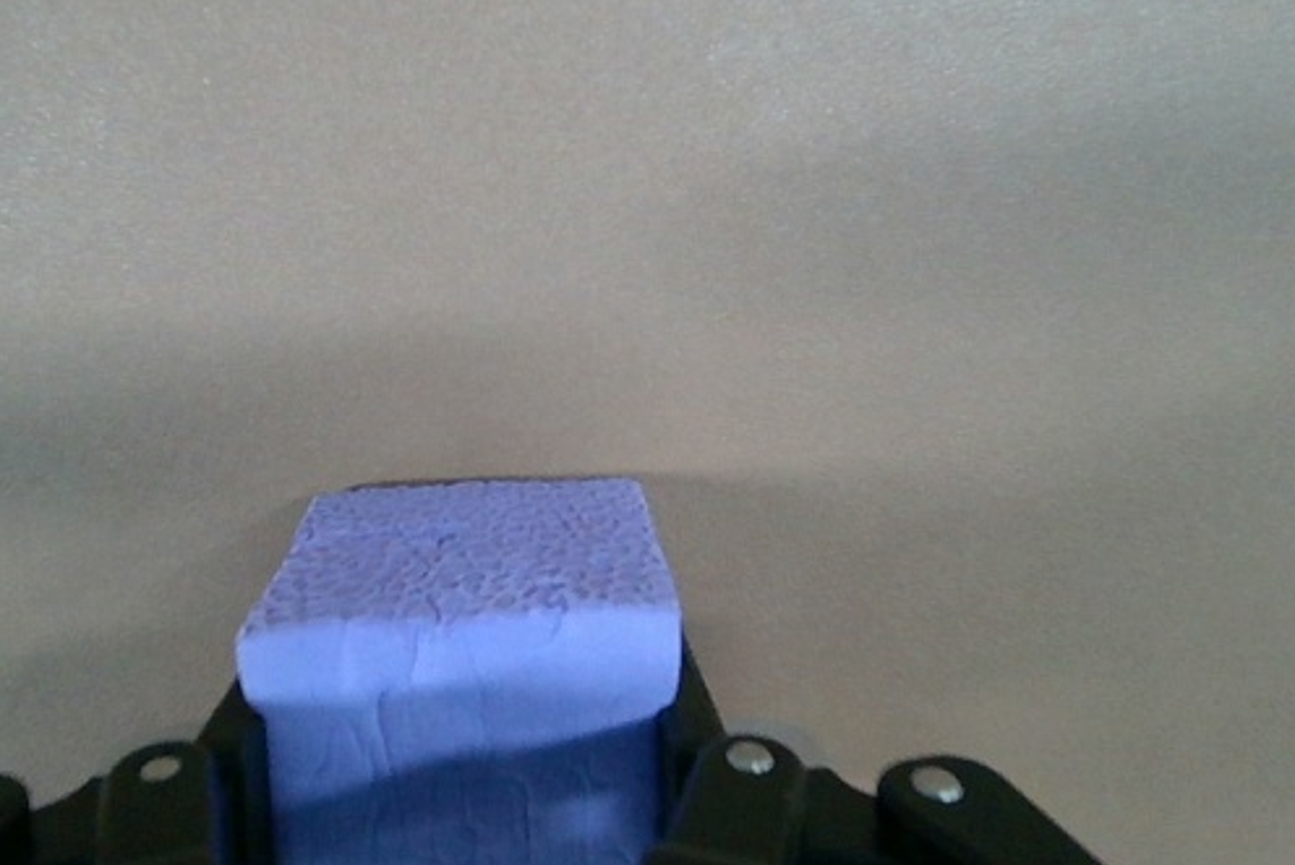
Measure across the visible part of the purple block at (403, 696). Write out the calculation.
Actual span ~ 5.4 cm
Edges: (246, 696), (672, 696)
Span in pixels = 672 - 246 = 426 px
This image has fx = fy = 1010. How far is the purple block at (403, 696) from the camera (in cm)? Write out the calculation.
Distance = focal length * actual span / span in pixels = 1010 * 5.4 / 426 = 12.8 cm
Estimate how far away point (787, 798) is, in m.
0.107
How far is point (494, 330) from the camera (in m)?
0.183
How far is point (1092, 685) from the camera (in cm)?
19.0
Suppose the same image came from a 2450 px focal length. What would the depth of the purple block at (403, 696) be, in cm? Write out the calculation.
Distance = focal length * actual span / span in pixels = 2450 * 5.4 / 426 = 31.1 cm
